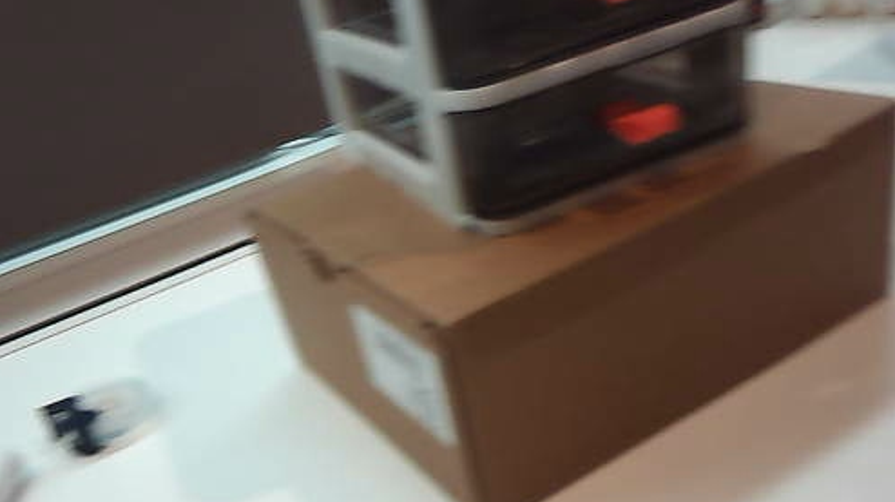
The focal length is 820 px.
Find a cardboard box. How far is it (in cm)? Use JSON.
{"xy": [520, 357], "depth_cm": 29.3}
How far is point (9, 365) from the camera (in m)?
0.52
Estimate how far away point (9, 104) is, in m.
0.62
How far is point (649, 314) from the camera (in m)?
0.32
